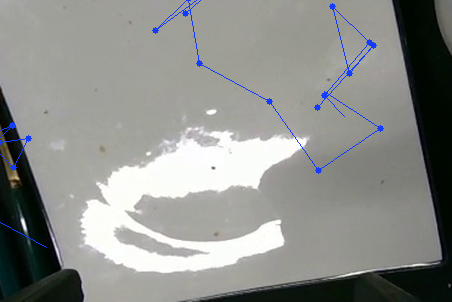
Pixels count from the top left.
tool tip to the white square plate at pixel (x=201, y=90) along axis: 12.9cm
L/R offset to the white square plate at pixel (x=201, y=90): 1.2cm to the left
